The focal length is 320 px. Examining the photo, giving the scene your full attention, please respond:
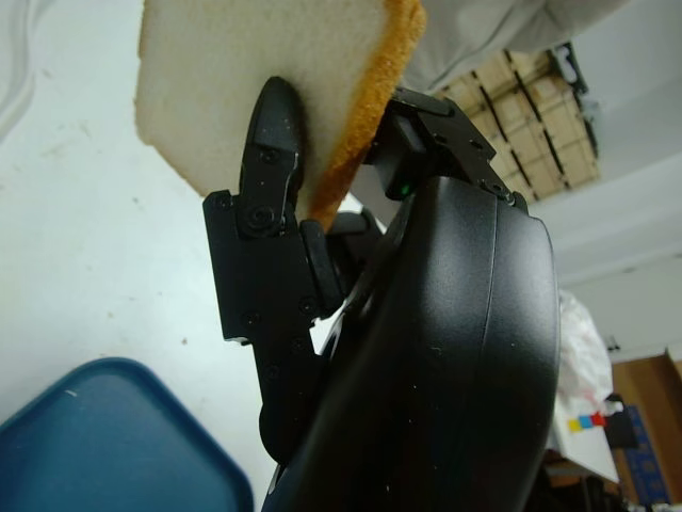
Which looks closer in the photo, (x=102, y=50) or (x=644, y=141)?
(x=102, y=50)

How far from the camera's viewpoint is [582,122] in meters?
2.803

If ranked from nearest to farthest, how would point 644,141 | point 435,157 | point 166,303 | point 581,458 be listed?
point 435,157, point 166,303, point 581,458, point 644,141

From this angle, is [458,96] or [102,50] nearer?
[102,50]

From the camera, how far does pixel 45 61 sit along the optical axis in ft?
0.849

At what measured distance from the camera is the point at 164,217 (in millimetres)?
289

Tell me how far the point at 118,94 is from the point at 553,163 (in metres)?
3.767

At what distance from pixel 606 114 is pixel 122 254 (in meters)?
4.115

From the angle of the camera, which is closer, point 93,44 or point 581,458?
point 93,44

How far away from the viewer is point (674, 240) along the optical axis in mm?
3361

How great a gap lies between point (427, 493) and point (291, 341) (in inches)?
1.44

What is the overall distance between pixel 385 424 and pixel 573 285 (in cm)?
511.2

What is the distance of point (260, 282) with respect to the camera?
0.075 m

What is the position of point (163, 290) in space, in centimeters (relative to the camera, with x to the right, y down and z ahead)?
(-13.9, 3.2, 26.4)

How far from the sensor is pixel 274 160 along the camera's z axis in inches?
3.34

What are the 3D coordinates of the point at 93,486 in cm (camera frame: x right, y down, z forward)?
(-14.1, 13.9, 18.5)

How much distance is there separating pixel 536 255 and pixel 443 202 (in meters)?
0.024

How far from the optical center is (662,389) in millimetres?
3244

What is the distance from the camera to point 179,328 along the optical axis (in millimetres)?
263

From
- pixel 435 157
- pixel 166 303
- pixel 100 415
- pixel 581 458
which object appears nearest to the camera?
pixel 435 157

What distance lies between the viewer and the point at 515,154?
10.412 feet

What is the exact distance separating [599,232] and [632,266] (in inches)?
27.70

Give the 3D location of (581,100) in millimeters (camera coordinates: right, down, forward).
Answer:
(2178, -1320, 2772)
